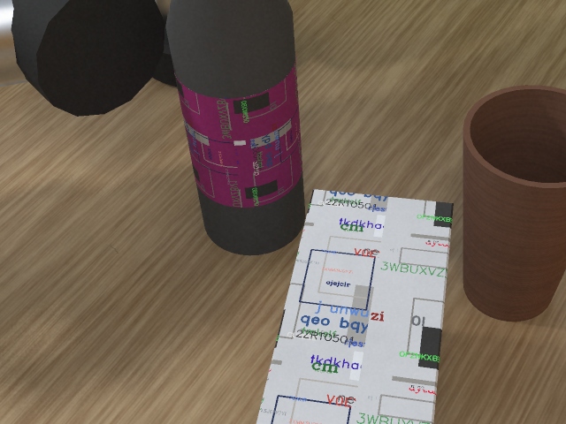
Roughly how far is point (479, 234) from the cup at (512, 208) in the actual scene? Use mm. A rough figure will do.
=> 34 mm.
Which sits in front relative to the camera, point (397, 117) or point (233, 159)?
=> Point (233, 159).
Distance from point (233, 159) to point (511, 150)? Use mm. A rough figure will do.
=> 138 mm.
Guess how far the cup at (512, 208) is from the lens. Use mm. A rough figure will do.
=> 374 mm.
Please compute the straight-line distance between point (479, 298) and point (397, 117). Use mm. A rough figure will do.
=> 158 mm.
